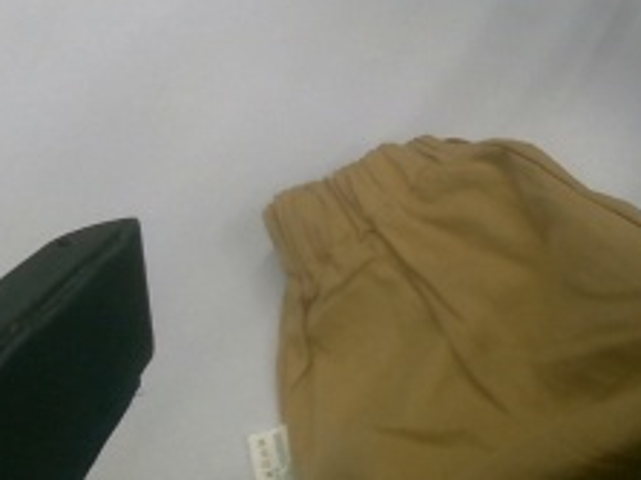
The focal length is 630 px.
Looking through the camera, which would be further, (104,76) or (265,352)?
(104,76)

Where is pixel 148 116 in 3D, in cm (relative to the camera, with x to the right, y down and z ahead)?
(-8.9, -6.5, 33.0)

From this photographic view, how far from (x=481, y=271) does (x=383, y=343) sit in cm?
4.7

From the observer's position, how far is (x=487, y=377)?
0.701 ft

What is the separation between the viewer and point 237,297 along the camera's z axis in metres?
0.285

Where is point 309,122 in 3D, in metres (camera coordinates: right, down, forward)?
(-0.006, -0.062, 0.327)

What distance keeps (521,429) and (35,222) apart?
0.233 metres

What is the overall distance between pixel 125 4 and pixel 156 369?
0.713ft

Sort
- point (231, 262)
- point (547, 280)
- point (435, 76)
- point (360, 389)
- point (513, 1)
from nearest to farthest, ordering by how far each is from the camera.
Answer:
1. point (547, 280)
2. point (360, 389)
3. point (231, 262)
4. point (435, 76)
5. point (513, 1)

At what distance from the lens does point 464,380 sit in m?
0.218

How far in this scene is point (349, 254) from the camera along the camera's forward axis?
252 millimetres

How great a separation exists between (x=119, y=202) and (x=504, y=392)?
198 millimetres

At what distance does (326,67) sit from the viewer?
343 millimetres

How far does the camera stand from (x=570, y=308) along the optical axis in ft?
0.672

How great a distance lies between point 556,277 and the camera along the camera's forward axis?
0.211 m

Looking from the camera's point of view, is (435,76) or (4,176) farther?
(435,76)

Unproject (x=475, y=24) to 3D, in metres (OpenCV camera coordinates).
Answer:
(0.092, -0.128, 0.357)

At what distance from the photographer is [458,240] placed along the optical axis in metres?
0.237

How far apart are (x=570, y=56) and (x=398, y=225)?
179 millimetres

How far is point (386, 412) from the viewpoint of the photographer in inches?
8.95

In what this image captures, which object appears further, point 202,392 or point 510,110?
point 510,110

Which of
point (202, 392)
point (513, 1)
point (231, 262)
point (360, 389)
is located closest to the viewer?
point (360, 389)

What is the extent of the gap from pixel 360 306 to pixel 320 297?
0.057 ft
